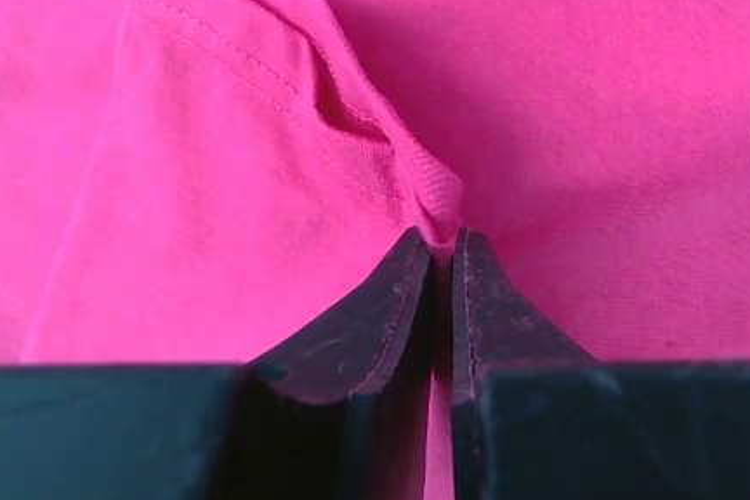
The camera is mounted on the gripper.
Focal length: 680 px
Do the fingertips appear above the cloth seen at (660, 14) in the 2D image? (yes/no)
No
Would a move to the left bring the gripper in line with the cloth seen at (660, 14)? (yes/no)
No
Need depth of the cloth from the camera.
5.8 in
